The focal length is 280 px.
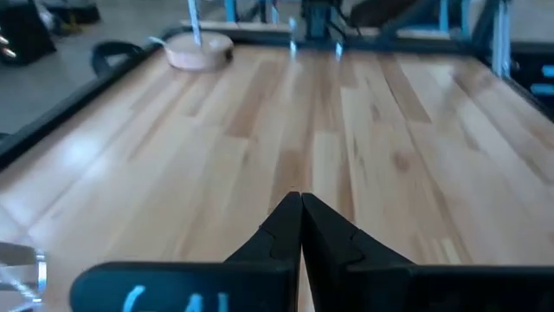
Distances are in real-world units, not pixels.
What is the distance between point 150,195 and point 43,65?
3888 mm

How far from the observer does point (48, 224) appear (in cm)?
27.2

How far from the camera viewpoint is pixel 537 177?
32.2 centimetres

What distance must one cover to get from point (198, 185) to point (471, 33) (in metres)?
0.70

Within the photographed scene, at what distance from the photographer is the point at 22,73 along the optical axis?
115.25 inches

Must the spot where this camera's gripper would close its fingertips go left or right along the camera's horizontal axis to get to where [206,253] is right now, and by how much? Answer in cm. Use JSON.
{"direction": "left", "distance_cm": 7.5}

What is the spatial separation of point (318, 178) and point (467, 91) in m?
0.36

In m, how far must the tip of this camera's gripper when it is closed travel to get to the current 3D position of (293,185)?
0.20

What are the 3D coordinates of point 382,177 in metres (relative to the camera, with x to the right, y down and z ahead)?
(0.119, 0.021, 0.323)

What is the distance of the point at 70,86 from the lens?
2.68 metres

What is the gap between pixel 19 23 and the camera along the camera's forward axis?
9.909 feet

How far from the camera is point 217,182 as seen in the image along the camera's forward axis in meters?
0.32

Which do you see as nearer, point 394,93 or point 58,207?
point 58,207

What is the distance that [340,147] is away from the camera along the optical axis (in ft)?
1.20

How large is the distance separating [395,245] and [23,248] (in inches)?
12.92

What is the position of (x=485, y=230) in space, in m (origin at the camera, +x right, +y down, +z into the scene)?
(0.197, 0.068, 0.265)

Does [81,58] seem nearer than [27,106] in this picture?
No

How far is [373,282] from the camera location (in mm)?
48

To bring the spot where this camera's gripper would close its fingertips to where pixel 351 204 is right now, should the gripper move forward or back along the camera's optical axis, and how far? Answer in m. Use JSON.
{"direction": "forward", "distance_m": 0.182}

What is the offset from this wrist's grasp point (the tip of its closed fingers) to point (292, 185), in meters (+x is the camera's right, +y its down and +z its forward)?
(0.004, 0.010, 0.203)

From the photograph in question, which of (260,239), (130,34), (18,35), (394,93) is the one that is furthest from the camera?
(130,34)

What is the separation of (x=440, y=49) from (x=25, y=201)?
78.3 cm

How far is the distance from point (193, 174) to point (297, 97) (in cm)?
23.2

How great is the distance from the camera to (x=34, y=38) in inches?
124.79

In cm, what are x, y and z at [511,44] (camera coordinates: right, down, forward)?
(52.9, -26.1, 63.3)

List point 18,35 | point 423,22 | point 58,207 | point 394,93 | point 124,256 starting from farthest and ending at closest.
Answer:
point 18,35, point 423,22, point 394,93, point 58,207, point 124,256

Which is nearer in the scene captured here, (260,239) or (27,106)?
(260,239)
